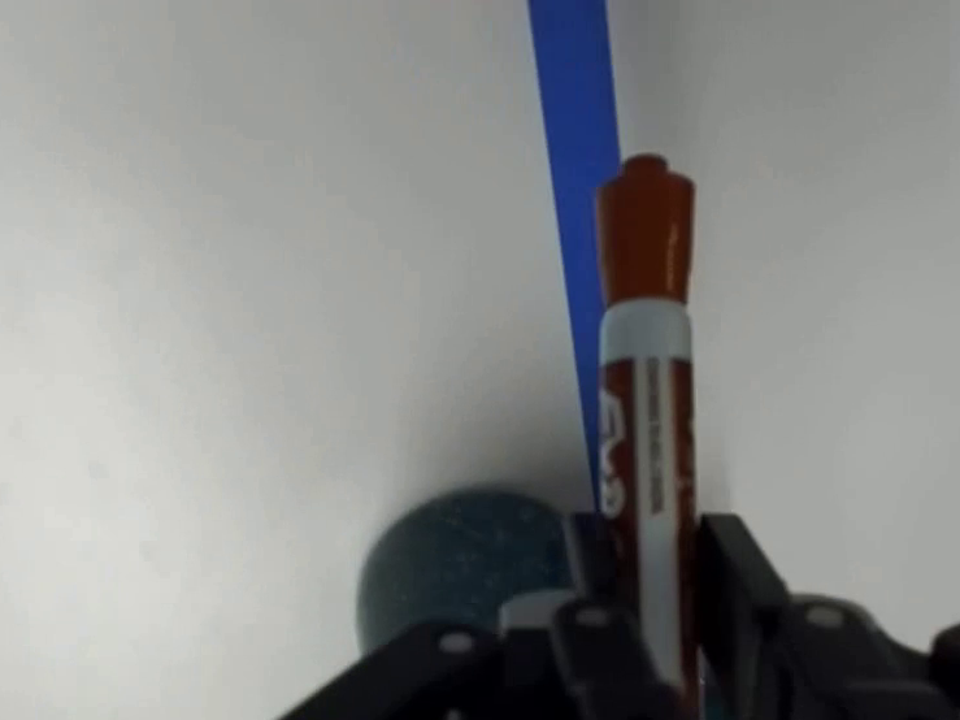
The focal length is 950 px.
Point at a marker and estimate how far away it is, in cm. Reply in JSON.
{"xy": [647, 452], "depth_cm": 17.1}
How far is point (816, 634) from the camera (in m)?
0.12
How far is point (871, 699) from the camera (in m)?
0.10
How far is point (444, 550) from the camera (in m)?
0.33
